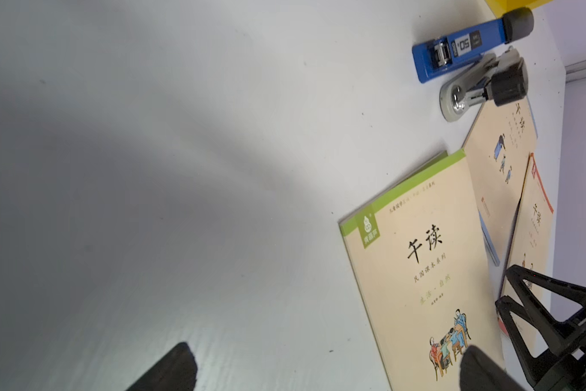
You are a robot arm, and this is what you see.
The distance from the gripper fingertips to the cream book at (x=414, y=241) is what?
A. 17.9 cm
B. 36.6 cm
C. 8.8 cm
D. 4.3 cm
A
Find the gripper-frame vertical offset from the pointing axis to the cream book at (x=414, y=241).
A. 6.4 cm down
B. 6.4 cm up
A
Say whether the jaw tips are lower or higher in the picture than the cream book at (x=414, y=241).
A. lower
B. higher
A
